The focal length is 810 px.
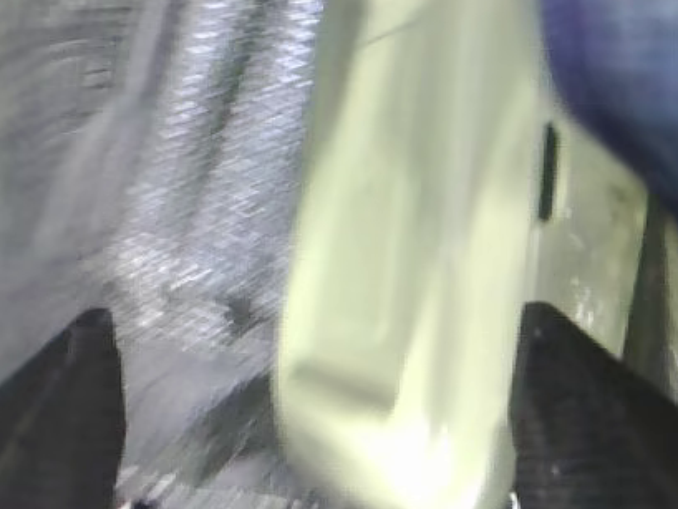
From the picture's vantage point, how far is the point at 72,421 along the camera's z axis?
0.328 ft

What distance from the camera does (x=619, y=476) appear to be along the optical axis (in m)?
0.086

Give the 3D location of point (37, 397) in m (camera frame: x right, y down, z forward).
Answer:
(-0.034, 0.016, 0.094)

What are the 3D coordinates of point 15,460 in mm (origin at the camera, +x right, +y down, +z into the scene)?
(-33, 21, 84)

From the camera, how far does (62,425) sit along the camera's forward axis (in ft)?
0.316

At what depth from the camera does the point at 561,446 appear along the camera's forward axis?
10.4cm

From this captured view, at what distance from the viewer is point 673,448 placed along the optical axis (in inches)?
3.28

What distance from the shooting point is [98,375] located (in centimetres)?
10.8

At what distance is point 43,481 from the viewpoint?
9.2 cm

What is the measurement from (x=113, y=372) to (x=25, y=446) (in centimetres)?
2.8

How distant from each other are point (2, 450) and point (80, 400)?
1.9cm

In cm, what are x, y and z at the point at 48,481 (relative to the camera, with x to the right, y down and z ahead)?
(-3.3, 2.6, 9.4)

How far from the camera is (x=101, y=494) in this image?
0.112 metres

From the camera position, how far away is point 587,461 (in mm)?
95
